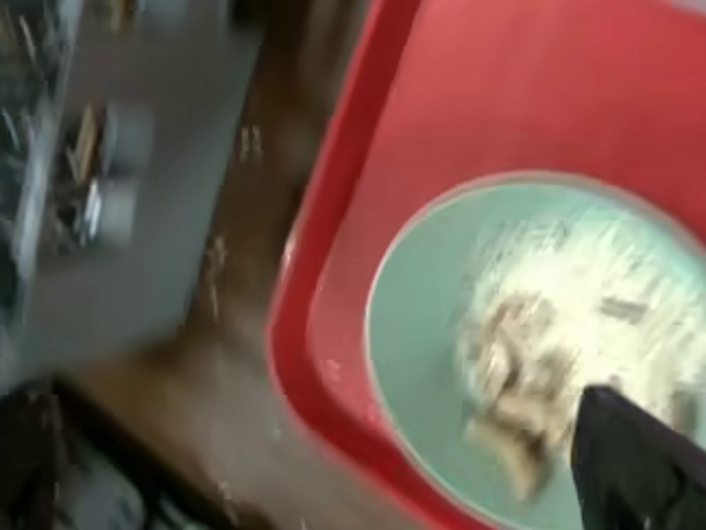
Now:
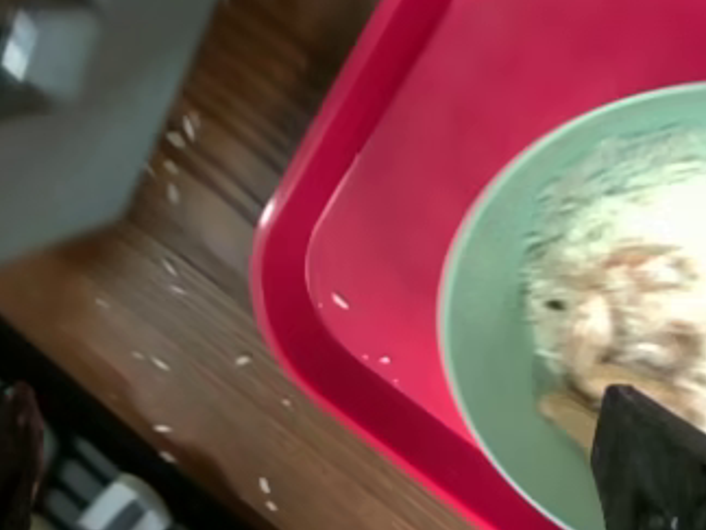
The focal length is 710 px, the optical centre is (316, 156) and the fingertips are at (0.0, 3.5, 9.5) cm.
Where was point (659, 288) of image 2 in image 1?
[536, 325]
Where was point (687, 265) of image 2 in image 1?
[551, 304]
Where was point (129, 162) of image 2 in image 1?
[180, 282]
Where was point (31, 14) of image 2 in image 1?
[99, 181]
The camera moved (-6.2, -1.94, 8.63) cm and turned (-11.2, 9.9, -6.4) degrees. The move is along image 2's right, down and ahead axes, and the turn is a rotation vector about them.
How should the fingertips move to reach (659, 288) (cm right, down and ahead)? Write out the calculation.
Same point in image 1: (536, 325)
Lens distortion: small
With the camera's turn undone = (536, 325) rotated by (11.2, -9.9, 6.4) degrees = (392, 195)
Disparity in x = 392 - 659 = -267 px
Pixels from centre = 392 - 316 = 76 px
Depth = (focal length * move right - pixels from centre * move ahead) / disparity = (710 * (-6.2) - 76 * 8.63) / (-267) = (-4402 - 655.88) / (-267) = -5057.88 / (-267) = 18.9 cm
Right of the camera = (x - centre x) * depth / focal length = (659 - 316) * 18.9 / 710 = 9.1 cm
Down from the camera = (y - centre y) * depth / focal length = (288 - 156) * 18.9 / 710 = 3.5 cm
Offset = (right, down, depth) - fingertips = (9.1, 3.5, 18.9) - (0.0, 3.5, 9.5) = (9.1, 0.0, 9.4) cm
Between the fingers? no
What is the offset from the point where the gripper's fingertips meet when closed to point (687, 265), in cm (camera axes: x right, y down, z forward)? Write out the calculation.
Same point in image 1: (551, 304)
Lens distortion: small
With the camera's turn undone = (551, 304) rotated by (11.2, -9.9, 6.4) degrees = (408, 177)
Disparity in x = 408 - 687 = -279 px
Pixels from centre = 408 - 316 = 92 px
Depth = (focal length * move right - pixels from centre * move ahead) / disparity = (710 * (-6.2) - 92 * 8.63) / (-279) = (-4402 - 793.96) / (-279) = -5195.96 / (-279) = 18.6 cm
Right of the camera = (x - centre x) * depth / focal length = (687 - 316) * 18.6 / 710 = 9.7 cm
Down from the camera = (y - centre y) * depth / focal length = (265 - 156) * 18.6 / 710 = 2.9 cm
Offset = (right, down, depth) - fingertips = (9.7, 2.9, 18.6) - (0.0, 3.5, 9.5) = (9.7, -0.6, 9.1) cm
Between the fingers? no
